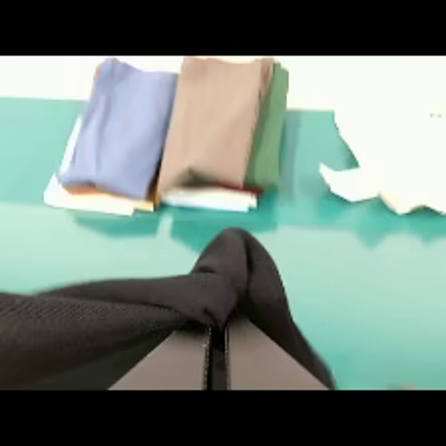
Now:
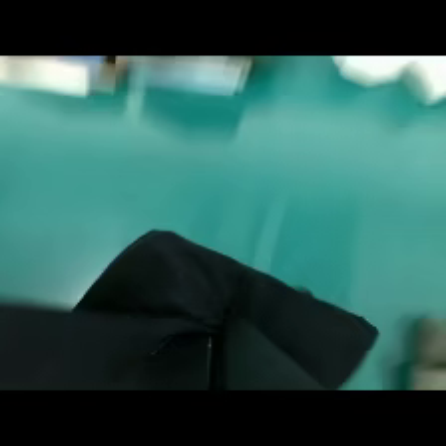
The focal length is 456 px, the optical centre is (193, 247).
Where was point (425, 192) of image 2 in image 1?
[393, 288]
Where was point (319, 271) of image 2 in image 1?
[319, 347]
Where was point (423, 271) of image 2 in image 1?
[401, 345]
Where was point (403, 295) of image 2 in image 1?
[388, 364]
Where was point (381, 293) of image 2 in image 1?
[370, 363]
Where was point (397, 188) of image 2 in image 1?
[371, 285]
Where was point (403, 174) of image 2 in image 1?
[374, 275]
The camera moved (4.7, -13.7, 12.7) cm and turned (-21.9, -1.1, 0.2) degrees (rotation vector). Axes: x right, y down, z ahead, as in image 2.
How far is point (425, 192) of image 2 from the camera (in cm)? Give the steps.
Match in image 1: (393, 288)
Lens distortion: small
Corrected for the turn = (393, 288) rotated by (21.9, 1.1, -0.2) degrees = (412, 108)
Disparity in y = 108 - 192 = -84 px
Pixels from centre = 108 - 247 = -139 px
Depth = (focal length * move down - pixels from centre * move ahead) / disparity = (456 * (-13.7) - (-139) * 12.7) / (-84) = (-6247.2 - (-1765.3)) / (-84) = -4481.9 / (-84) = 53.4 cm
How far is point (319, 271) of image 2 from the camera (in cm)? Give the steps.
Match in image 1: (319, 347)
Lens distortion: small
Corrected for the turn = (319, 347) rotated by (21.9, 1.1, -0.2) degrees = (327, 170)
Disparity in y = 170 - 271 = -101 px
Pixels from centre = 170 - 247 = -77 px
Depth = (focal length * move down - pixels from centre * move ahead) / disparity = (456 * (-13.7) - (-77) * 12.7) / (-101) = (-6247.2 - (-977.9)) / (-101) = -5269.3 / (-101) = 52.2 cm
